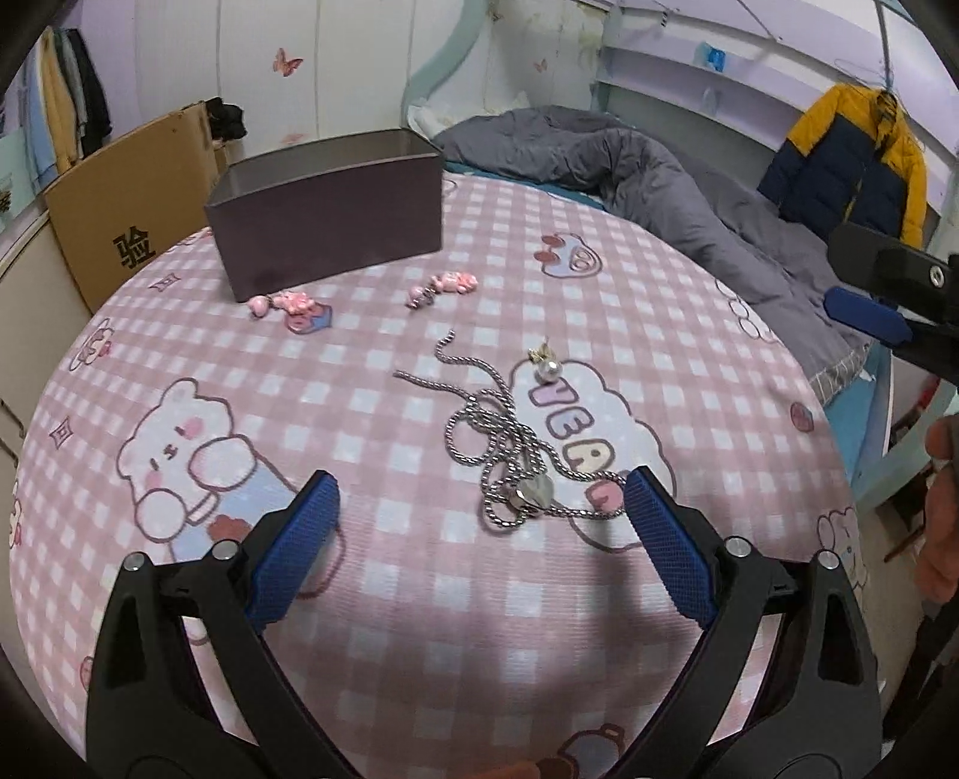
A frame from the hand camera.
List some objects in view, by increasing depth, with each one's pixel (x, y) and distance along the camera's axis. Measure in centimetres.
1. silver chain necklace: [516, 487], 13.5 cm
2. dark grey box: [279, 220], 17.1 cm
3. pearl earring: [548, 369], 17.5 cm
4. grey blanket: [781, 269], 71.8 cm

